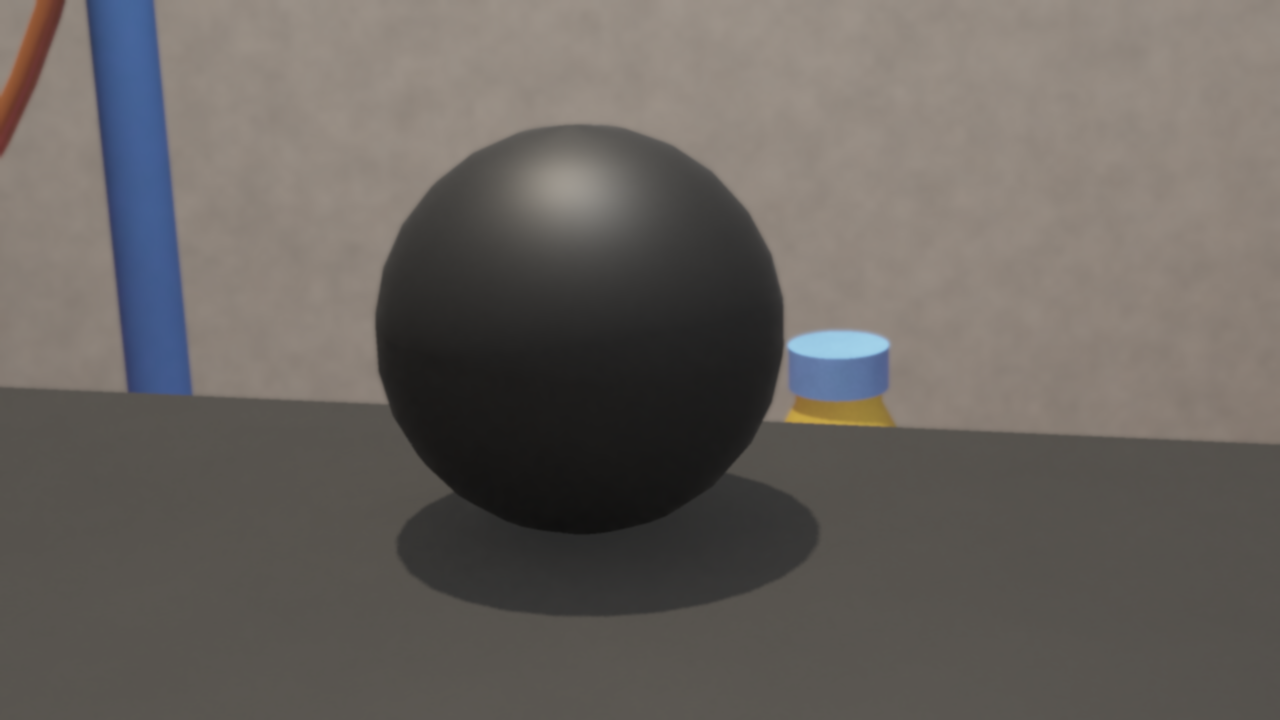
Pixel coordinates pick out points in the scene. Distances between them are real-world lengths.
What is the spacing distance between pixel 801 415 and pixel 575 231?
31.5cm

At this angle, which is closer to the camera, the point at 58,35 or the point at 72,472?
the point at 72,472

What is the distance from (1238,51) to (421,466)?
9.274 feet

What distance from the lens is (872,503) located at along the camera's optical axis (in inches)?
13.81

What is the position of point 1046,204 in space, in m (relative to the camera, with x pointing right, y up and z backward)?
(0.606, 0.232, -3.086)

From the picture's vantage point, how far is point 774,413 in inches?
125.71

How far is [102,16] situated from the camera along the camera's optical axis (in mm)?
612

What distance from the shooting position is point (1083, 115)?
3.047 m

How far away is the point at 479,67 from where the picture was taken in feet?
10.042

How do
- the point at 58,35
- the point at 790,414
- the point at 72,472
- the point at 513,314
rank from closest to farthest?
the point at 513,314 < the point at 72,472 < the point at 790,414 < the point at 58,35

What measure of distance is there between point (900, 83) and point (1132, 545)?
2.767 metres

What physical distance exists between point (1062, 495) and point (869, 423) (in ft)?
0.852

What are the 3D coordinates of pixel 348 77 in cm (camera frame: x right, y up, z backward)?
(-43.3, 42.0, -307.3)

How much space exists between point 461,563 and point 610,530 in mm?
24

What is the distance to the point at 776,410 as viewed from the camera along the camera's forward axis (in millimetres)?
3192

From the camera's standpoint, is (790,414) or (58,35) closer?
(790,414)

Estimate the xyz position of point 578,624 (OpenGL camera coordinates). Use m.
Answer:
(-0.009, -0.039, -0.306)

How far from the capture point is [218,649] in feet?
0.989

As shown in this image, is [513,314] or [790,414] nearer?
[513,314]

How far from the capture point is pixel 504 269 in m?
0.307

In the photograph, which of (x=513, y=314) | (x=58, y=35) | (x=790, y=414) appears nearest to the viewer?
(x=513, y=314)

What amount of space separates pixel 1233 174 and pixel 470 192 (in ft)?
9.518

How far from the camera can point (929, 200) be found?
309.1 cm
